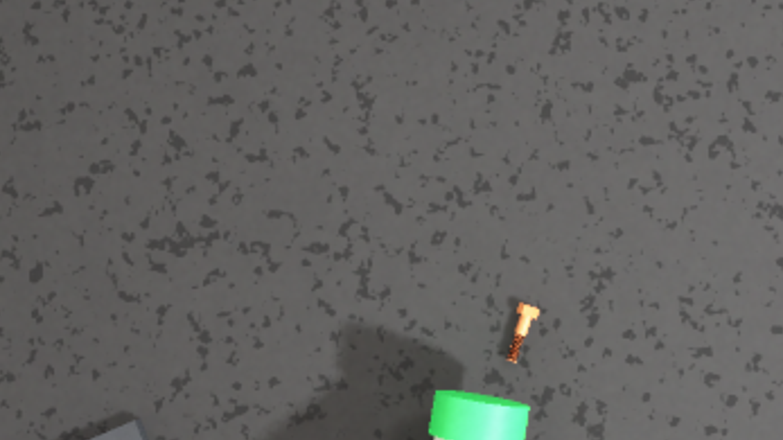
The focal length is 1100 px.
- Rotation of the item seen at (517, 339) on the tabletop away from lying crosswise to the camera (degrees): 71
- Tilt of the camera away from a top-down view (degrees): 9
